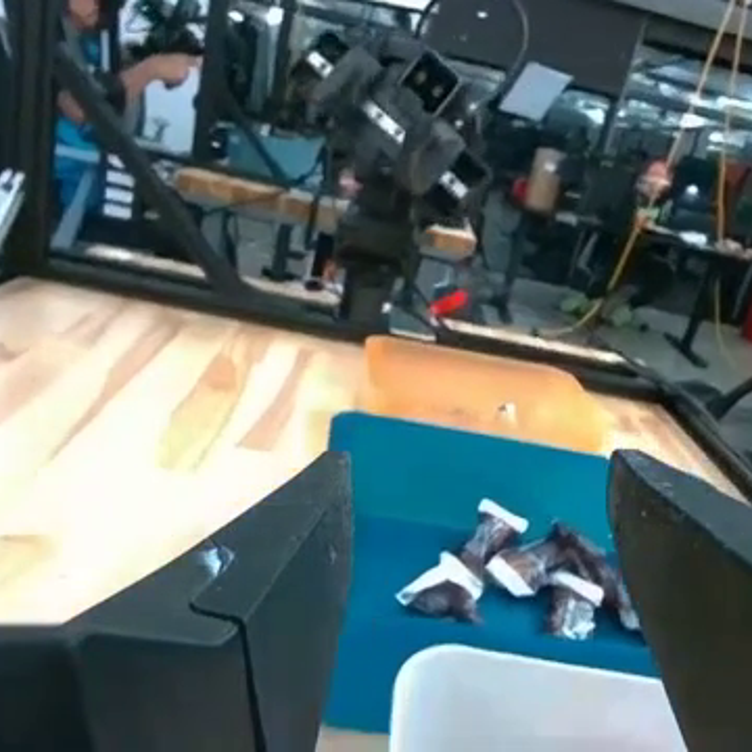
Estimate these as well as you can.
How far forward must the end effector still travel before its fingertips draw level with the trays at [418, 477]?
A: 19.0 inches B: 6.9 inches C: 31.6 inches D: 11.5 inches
D

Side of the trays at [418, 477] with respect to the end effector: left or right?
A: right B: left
B

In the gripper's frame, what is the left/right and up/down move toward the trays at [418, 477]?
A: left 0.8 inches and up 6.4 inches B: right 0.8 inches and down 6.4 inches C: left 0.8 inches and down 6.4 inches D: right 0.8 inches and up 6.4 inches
C

